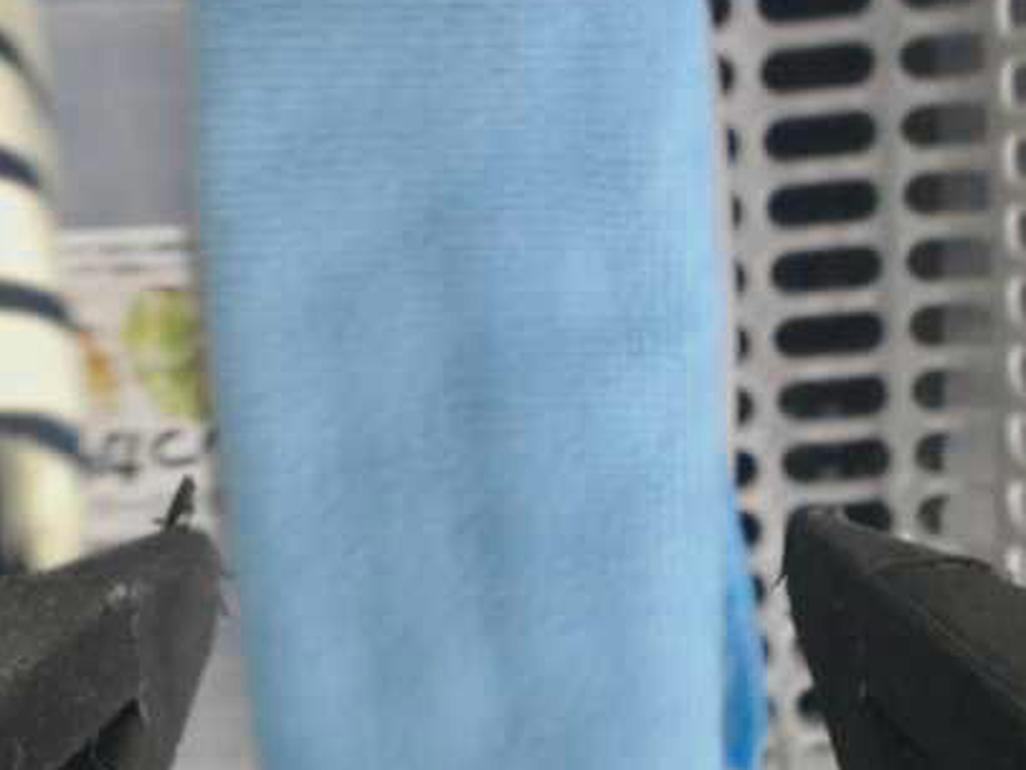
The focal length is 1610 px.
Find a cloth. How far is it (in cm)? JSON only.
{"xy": [462, 368], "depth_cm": 22.9}
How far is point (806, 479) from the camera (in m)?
0.32
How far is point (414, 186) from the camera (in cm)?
22.5
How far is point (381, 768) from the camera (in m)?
0.24
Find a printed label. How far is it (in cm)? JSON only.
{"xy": [148, 368], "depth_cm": 24.8}
